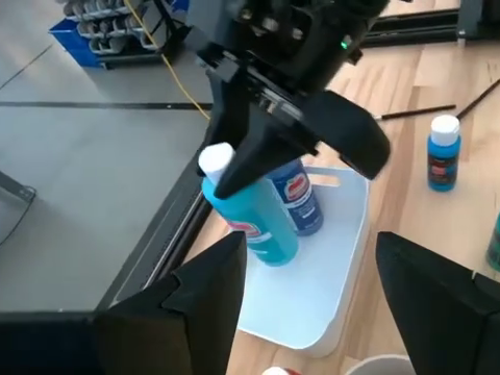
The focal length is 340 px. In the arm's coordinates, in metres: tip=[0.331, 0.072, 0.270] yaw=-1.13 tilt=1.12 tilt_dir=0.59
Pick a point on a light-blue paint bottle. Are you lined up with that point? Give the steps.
Light-blue paint bottle: pixel (249, 214)
Spot straight below the gripper: below the picture
Offset right in the picture ≈ -0.073 m
Offset up in the picture ≈ 0.113 m
Picture right, in the arm's axes = (cos(yaw), sin(yaw)) = (cos(-1.13), sin(-1.13)) = (0.427, -0.904)
Picture up, in the arm's axes = (-sin(yaw), cos(yaw)) = (0.904, 0.427)
Move = offset right * picture right + offset up * picture up = -0.073 * (0.427, -0.904) + 0.113 * (0.904, 0.427) = (0.071, 0.114) m
New position = tip + move = (0.331, 0.072) + (0.071, 0.114) = (0.402, 0.186) m
Length of the move = sqrt(0.071^2 + 0.114^2) = 0.134 m
Lined up (within 0.02 m)? 0.134 >= 0.02, so no
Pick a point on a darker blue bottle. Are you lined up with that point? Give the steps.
Darker blue bottle: pixel (296, 198)
Spot straight below the gripper: below the picture
Offset right in the picture ≈ -0.054 m
Offset up in the picture ≈ 0.189 m
Picture right, in the arm's axes = (cos(yaw), sin(yaw)) = (cos(-1.13), sin(-1.13)) = (0.427, -0.904)
Picture up, in the arm's axes = (-sin(yaw), cos(yaw)) = (0.904, 0.427)
Move = offset right * picture right + offset up * picture up = -0.054 * (0.427, -0.904) + 0.189 * (0.904, 0.427) = (0.148, 0.130) m
New position = tip + move = (0.331, 0.072) + (0.148, 0.130) = (0.479, 0.202) m
Length of the move = sqrt(0.148^2 + 0.130^2) = 0.197 m
Lined up (within 0.02 m)? 0.197 >= 0.02, so no
